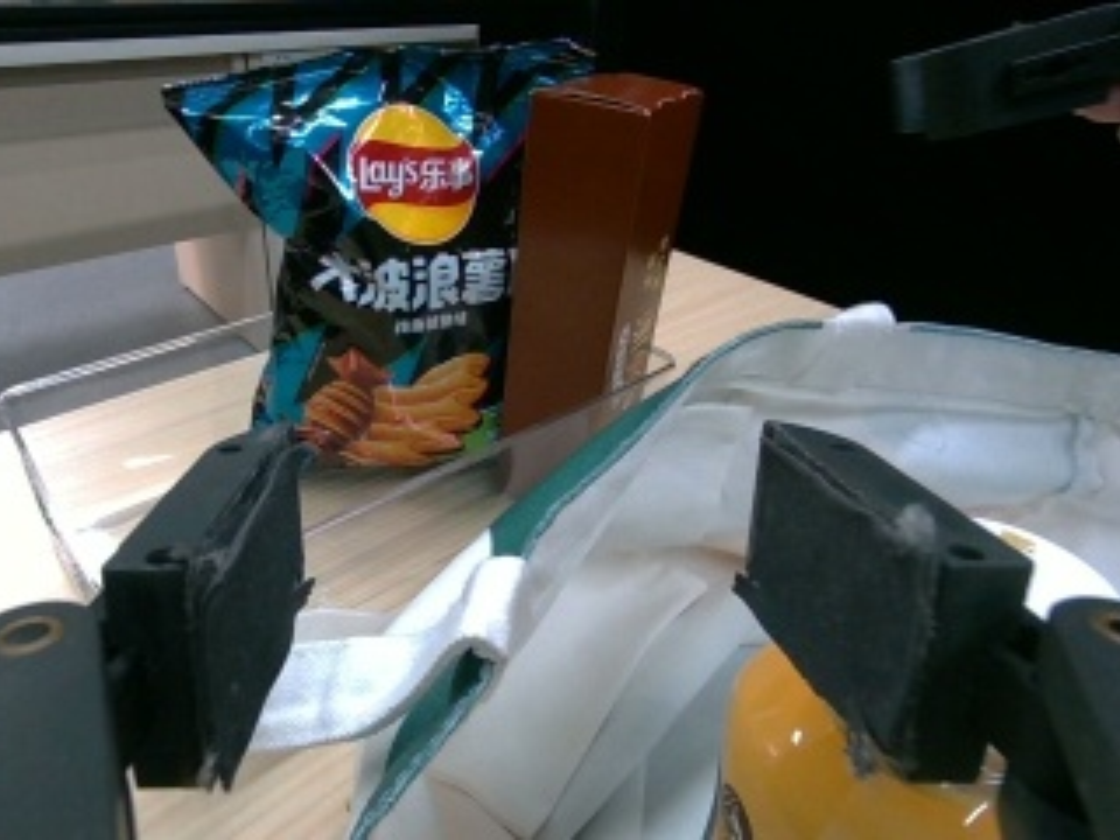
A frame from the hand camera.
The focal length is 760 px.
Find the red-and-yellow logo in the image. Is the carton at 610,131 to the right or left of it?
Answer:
right
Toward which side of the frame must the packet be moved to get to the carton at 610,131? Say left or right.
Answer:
right
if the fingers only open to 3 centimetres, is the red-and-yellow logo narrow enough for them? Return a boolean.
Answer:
false
